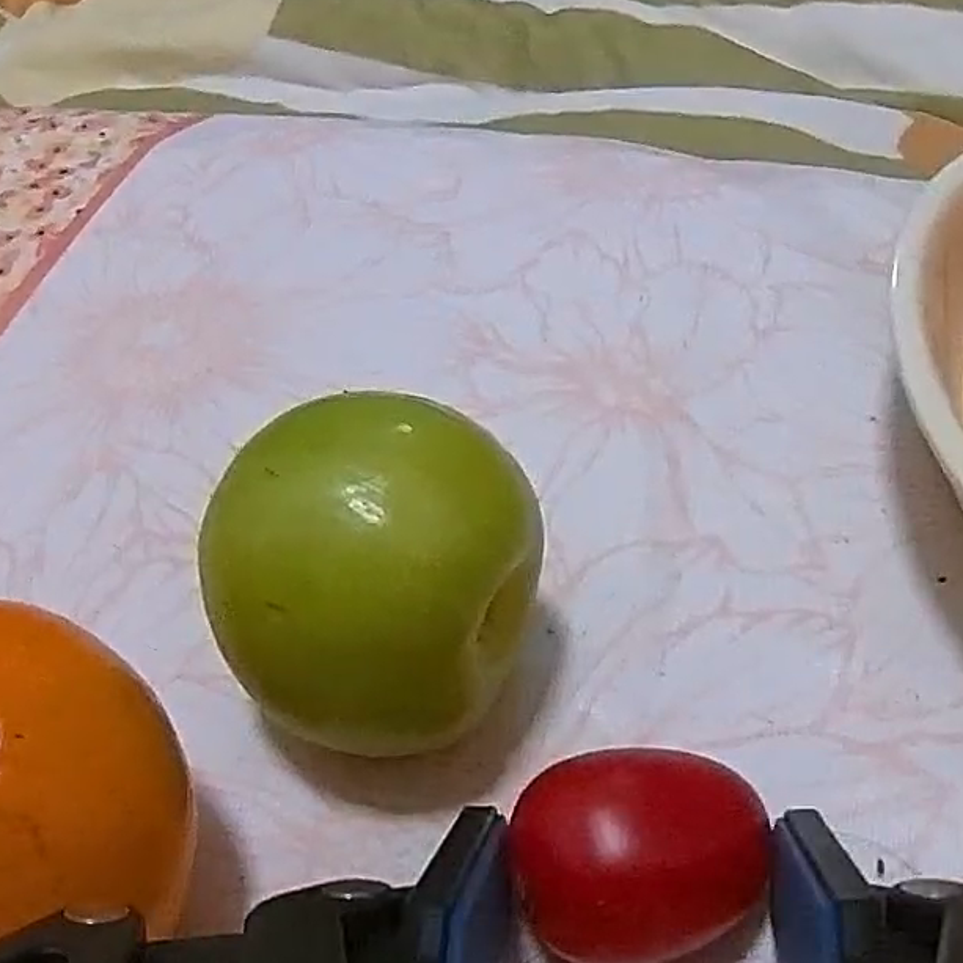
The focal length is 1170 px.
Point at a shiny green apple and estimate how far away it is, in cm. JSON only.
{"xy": [373, 572], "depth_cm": 15.1}
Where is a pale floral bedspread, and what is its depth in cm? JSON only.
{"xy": [773, 349], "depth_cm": 24.1}
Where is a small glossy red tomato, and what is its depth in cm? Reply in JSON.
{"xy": [640, 878], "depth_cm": 14.5}
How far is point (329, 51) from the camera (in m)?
0.695
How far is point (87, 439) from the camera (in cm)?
22.8
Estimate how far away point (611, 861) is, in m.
0.146
